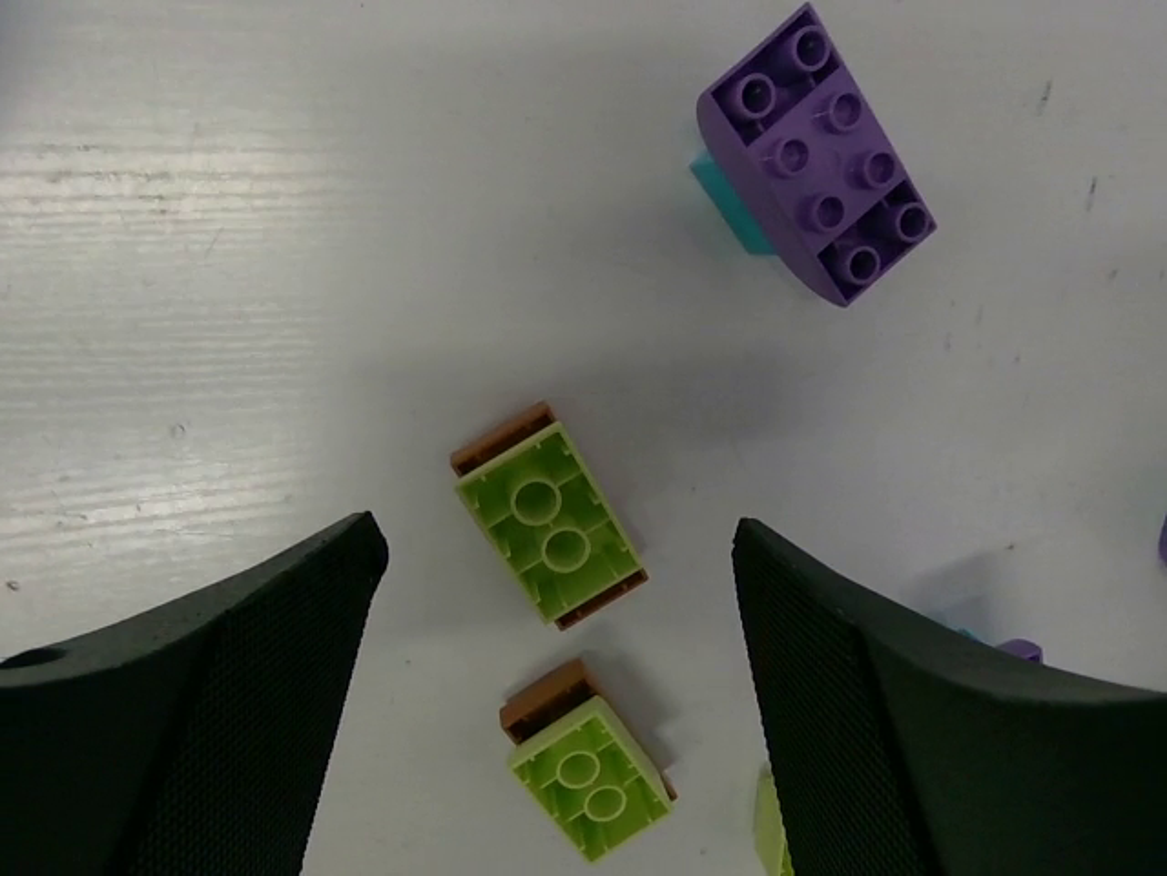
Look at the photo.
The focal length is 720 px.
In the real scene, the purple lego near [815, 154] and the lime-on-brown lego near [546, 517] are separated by 109 mm, point to point.
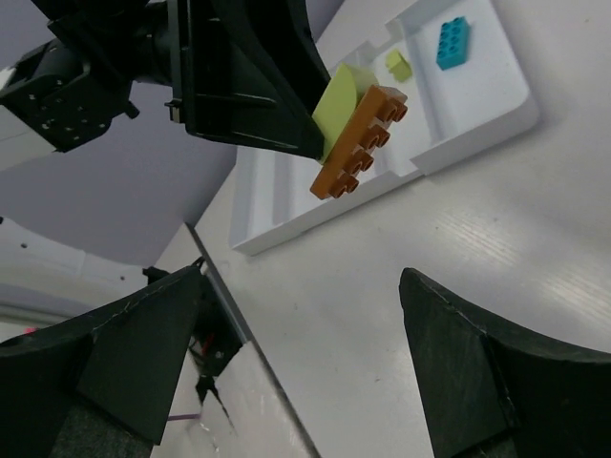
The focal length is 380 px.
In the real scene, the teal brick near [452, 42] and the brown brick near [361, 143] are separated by 391 mm, point to point.
